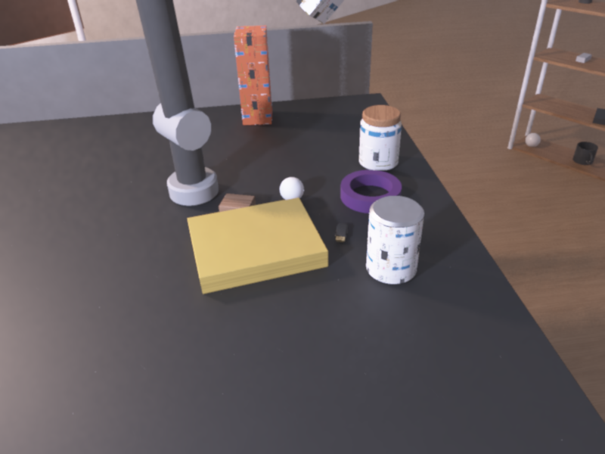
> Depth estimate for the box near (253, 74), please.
around 112.3 cm
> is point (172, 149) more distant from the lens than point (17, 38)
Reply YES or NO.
NO
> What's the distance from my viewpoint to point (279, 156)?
around 107.0 cm
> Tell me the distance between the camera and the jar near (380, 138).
around 96.0 cm
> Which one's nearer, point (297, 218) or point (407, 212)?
point (407, 212)
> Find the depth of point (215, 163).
around 105.4 cm
